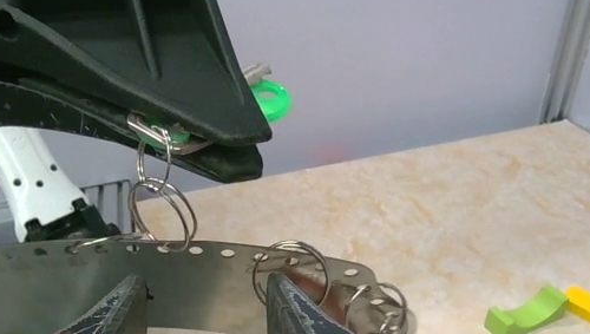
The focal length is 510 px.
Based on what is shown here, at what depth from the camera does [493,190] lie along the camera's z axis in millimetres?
732

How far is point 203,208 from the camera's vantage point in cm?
71.6

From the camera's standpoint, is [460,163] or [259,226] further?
[460,163]

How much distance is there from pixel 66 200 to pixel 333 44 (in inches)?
18.57

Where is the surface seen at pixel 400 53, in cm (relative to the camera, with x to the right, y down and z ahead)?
(15.5, -16.9, 82.0)

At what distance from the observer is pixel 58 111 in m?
0.15

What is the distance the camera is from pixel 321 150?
86.0 centimetres

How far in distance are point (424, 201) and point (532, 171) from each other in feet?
0.56

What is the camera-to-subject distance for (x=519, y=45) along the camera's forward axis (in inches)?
34.54

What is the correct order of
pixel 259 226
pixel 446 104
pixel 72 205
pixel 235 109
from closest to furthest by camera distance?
pixel 235 109 → pixel 72 205 → pixel 259 226 → pixel 446 104

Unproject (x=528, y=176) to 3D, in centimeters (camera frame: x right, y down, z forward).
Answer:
(31.9, 1.6, 76.0)

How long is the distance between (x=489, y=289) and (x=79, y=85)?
527 mm

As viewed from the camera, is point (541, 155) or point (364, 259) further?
point (541, 155)

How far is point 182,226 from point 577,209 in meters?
0.50

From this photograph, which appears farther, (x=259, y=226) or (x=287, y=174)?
(x=287, y=174)

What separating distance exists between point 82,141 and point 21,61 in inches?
25.44

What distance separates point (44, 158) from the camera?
17.75 inches

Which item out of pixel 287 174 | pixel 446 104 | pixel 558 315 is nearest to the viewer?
pixel 558 315

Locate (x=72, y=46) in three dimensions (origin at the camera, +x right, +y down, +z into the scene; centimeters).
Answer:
(-6.2, -3.3, 13.7)

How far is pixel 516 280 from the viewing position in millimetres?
580

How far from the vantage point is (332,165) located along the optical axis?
0.80 m

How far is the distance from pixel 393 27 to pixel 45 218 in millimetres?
573

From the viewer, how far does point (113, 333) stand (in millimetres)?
91
